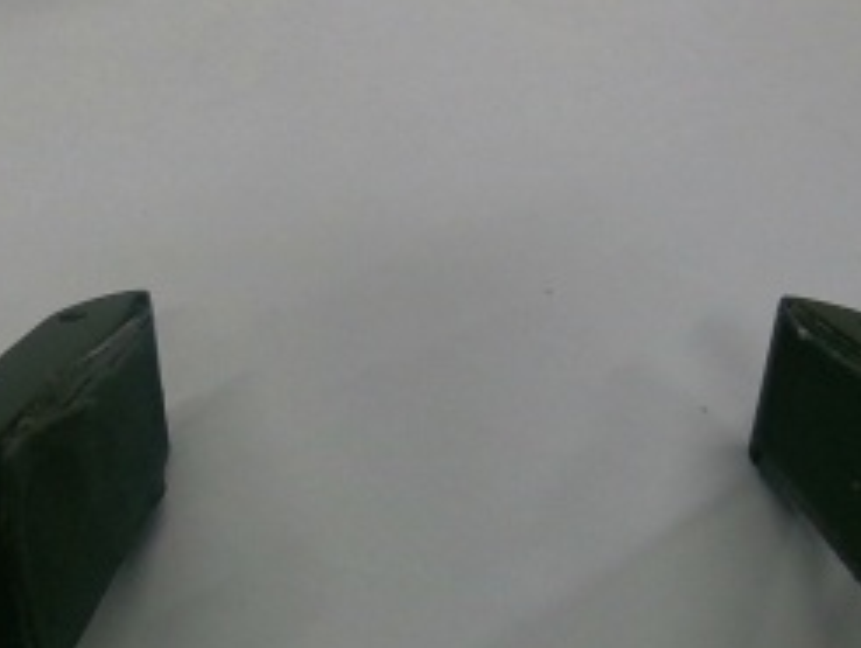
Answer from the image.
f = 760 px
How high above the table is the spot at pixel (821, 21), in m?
0.000
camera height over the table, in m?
0.093
